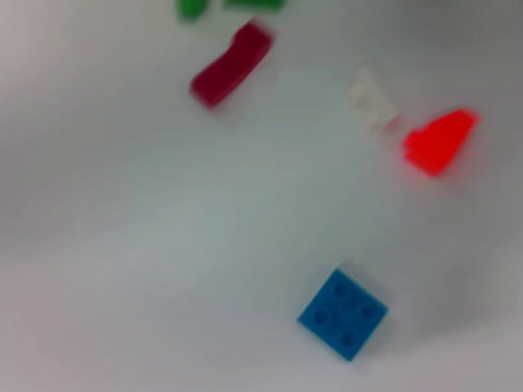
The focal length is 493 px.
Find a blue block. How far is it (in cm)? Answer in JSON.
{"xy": [343, 314], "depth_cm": 23.4}
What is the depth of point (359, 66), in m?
0.263
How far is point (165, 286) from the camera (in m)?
0.243
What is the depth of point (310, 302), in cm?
24.2
